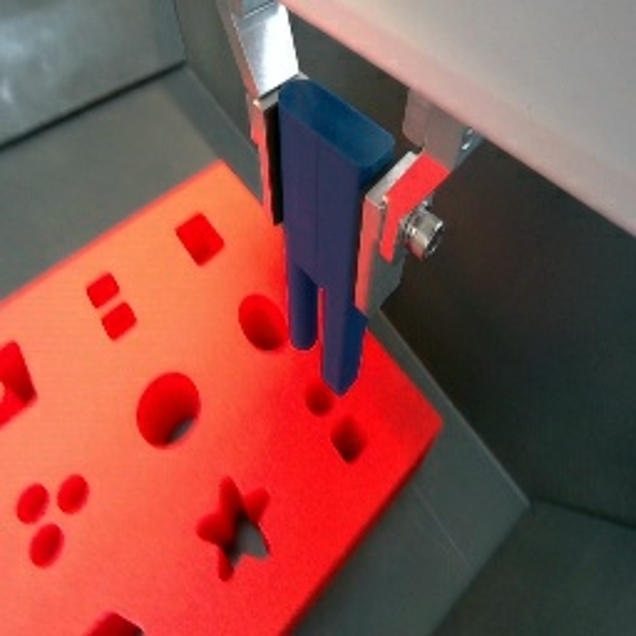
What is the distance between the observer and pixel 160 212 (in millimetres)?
292

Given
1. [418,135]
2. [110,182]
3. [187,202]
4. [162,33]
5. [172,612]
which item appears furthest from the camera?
[162,33]

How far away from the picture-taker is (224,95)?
1.365 feet

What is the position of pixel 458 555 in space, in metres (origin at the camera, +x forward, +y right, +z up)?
(0.237, 0.091, -0.110)

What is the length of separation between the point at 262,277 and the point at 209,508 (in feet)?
0.38

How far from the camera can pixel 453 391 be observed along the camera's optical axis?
27.8 cm

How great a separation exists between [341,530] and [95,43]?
464mm

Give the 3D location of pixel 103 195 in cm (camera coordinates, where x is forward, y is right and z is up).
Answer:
(37.1, -20.0, 8.9)

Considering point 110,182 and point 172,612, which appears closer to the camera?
point 172,612

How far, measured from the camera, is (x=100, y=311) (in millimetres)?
252

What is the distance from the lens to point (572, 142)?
2.38 inches

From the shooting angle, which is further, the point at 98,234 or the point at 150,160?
the point at 150,160

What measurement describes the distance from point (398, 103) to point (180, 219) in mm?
167

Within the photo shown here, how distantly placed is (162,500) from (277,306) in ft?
0.36

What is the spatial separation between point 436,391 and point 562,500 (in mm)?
91

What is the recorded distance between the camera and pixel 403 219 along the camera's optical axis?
109 mm

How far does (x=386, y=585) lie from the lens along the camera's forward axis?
22.9 centimetres

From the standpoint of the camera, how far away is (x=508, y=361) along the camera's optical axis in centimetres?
24.0

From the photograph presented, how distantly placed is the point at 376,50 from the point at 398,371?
0.571 ft

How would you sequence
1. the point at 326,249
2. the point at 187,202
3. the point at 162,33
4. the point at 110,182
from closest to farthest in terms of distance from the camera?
1. the point at 326,249
2. the point at 187,202
3. the point at 110,182
4. the point at 162,33

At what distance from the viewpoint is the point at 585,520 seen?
0.716 feet

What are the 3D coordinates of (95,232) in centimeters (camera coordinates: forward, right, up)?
(35.1, -19.6, 5.9)

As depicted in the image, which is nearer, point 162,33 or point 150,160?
point 150,160
